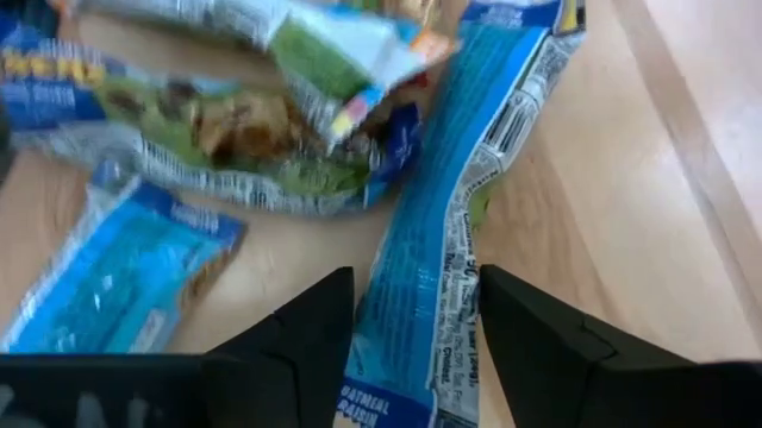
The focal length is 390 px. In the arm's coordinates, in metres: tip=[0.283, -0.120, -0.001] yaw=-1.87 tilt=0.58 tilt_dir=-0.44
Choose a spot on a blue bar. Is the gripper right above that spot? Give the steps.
Blue bar: at (416, 296)
Going straight down, the gripper lands at: (419, 284)
Offset right in the picture ≈ -0.004 m
Offset up in the picture ≈ -0.003 m
Picture right, in the arm's axes = (cos(yaw), sin(yaw)) = (cos(-1.87), sin(-1.87)) = (-0.295, -0.956)
Picture up, in the arm's axes = (-sin(yaw), cos(yaw)) = (0.956, -0.295)
Move = offset right × picture right + offset up × picture up = -0.004 × (-0.295, -0.956) + (-0.003) × (0.956, -0.295) = (-0.002, 0.005) m
New position = tip + move = (0.283, -0.120) + (-0.002, 0.005) = (0.281, -0.115) m
Length of the move = √((-0.002)² + 0.005²) = 0.005 m
Lined up (within 0.02 m)? 0.005 < 0.02, so yes
